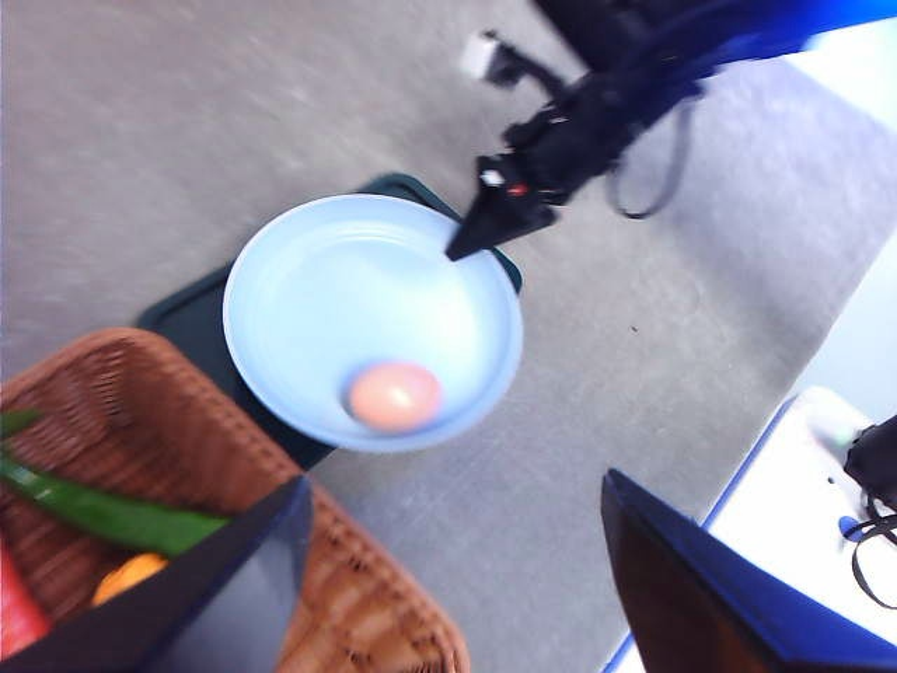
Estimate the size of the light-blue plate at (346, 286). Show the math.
Real size ≈ 21.2 cm
Edges: (229, 276), (515, 371)
Size in pixels = √((515 − 229)² + (371 − 276)²) = 301 px
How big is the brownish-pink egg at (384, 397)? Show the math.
Real size ≈ 6.3 cm
Edges: (348, 397), (440, 397)
Size in pixels = 440 − 348 = 92 px
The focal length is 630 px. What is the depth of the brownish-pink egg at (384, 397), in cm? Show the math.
Depth = focal length × real size / size in pixels = 630 × 6.3 / 92 = 43.1 cm
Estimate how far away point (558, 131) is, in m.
0.407
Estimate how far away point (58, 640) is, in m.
0.071
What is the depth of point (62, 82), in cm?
56.8
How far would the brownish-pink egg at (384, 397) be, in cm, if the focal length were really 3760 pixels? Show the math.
Depth = focal length × real size / size in pixels = 3760 × 6.3 / 92 = 257.5 cm
